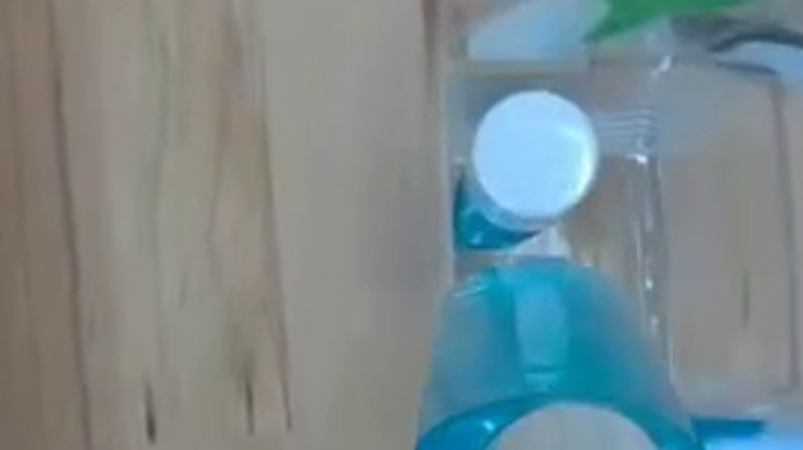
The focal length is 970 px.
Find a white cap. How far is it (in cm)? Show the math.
Position in the image: (531, 143)
Endpoints: (533, 93), (533, 229)
Span in pixels = 229 - 93 = 136 px
Physical span ≈ 2.4 cm
Depth = focal length × physical span / span in pixels = 970 × 2.4 / 136 = 17.1 cm
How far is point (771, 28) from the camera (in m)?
0.163
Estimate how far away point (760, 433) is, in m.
0.133
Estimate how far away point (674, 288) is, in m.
0.269
